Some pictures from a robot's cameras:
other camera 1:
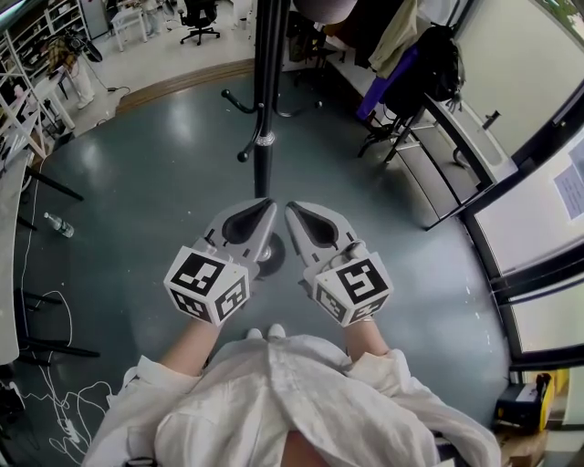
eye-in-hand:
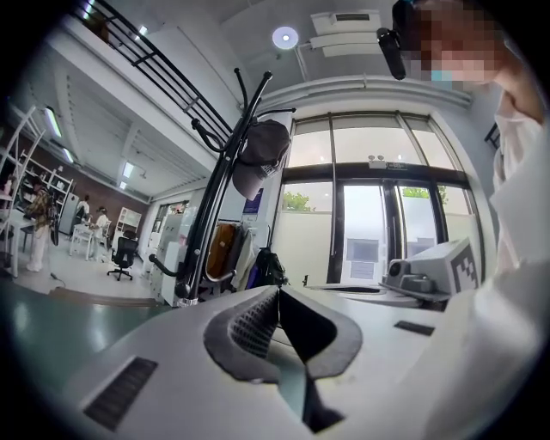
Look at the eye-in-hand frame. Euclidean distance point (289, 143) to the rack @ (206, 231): 0.34 metres
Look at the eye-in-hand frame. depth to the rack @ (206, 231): 0.27 metres
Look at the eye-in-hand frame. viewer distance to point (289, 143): 0.37 metres
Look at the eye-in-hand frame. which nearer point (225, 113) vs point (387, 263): Point (387, 263)
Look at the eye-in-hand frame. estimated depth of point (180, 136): 1.43 metres
